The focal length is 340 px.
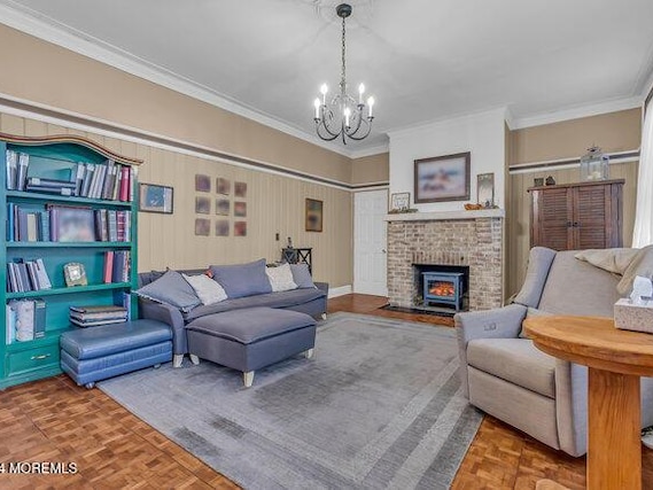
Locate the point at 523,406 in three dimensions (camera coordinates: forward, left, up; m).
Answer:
(1.91, -1.10, -0.90)

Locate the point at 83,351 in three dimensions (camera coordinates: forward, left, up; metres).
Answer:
(2.51, 1.79, -0.79)

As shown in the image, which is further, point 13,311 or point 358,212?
point 358,212

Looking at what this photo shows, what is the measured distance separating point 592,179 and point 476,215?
1467 millimetres

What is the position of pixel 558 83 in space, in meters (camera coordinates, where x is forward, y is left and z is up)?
(4.33, -2.94, 2.05)

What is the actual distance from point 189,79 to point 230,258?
2.34 m

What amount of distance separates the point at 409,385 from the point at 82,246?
3077 millimetres

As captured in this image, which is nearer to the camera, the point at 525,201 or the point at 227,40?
the point at 227,40

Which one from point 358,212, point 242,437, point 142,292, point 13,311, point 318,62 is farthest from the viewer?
point 358,212

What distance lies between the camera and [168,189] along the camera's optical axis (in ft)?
13.4

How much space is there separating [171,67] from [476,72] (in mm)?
3548

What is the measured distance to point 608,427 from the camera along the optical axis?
1.26 m

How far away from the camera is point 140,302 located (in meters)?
3.39

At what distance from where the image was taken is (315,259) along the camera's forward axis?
6.39m

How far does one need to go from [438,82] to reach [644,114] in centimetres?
280

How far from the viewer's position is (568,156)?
16.9 feet

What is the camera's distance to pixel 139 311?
11.1 ft

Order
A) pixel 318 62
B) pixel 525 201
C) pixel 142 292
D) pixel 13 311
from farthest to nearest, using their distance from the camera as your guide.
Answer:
pixel 525 201 → pixel 318 62 → pixel 142 292 → pixel 13 311

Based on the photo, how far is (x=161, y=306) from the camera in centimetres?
313

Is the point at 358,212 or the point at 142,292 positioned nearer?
the point at 142,292

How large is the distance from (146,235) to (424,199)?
14.1 ft

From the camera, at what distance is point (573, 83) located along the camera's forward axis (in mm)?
4341

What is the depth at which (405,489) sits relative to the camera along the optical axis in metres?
1.55
